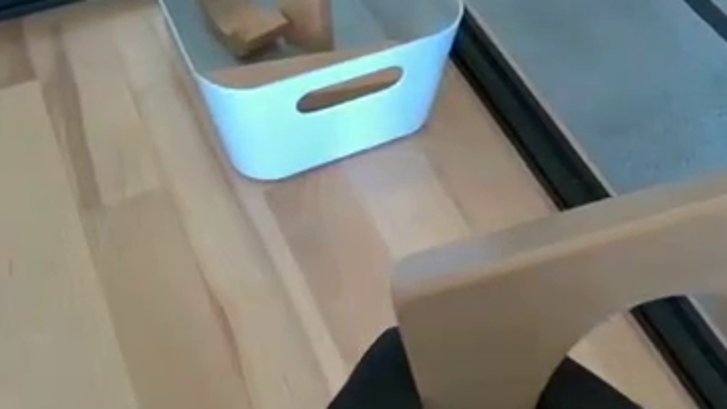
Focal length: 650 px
### depth of the white tray located at (293, 23)
16.1 inches

### Along the viewing direction, how far away is pixel (723, 85)?
62.1 inches

### Can you tell me which is farther away, pixel (218, 389) or pixel (268, 228)?
pixel (268, 228)

### Compare the depth of pixel (506, 25) and the tan arch block located at (615, 262); which is closer to the camera?
the tan arch block located at (615, 262)

### Based on this photo, what's the distance between the white tray located at (293, 23) and the tan arch block located at (615, 262)?
14.1 inches

### What's the camera depth reading for pixel (270, 192)?
14.7 inches

